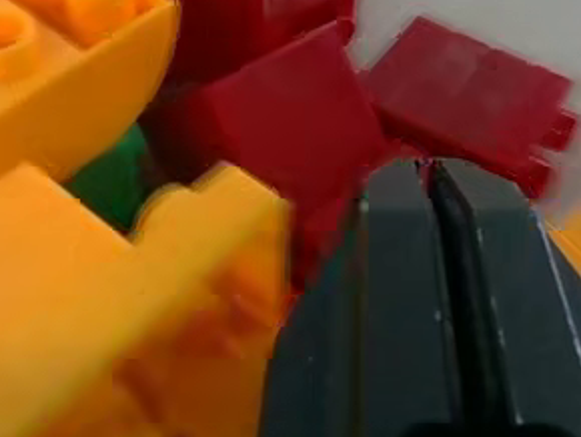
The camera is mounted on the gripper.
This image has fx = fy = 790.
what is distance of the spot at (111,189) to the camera I'd say 12.9 cm.
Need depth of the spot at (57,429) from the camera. Around 9.0 cm.
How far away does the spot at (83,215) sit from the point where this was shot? It's roughly 9.7 cm from the lens.
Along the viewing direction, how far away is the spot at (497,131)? Estimated at 14.4 cm.
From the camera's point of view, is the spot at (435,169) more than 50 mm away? yes
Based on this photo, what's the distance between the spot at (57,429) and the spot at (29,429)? 0.7 cm
